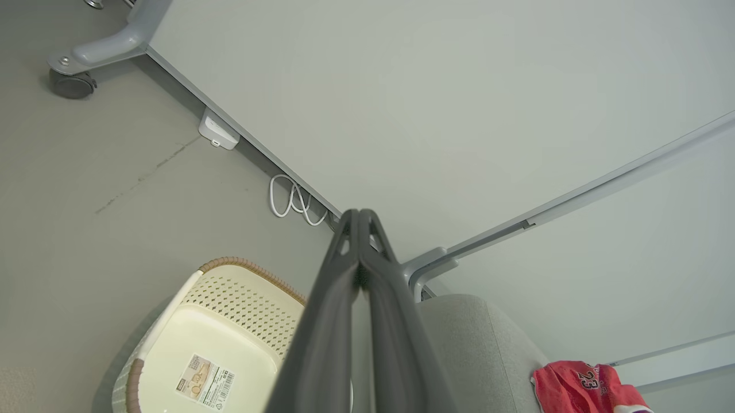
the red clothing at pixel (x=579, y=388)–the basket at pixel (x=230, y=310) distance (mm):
654
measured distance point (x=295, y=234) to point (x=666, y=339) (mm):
1615
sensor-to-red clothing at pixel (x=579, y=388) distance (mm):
500
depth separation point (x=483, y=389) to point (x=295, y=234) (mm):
260
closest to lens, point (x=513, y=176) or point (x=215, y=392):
point (x=215, y=392)
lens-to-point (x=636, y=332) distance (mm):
1110
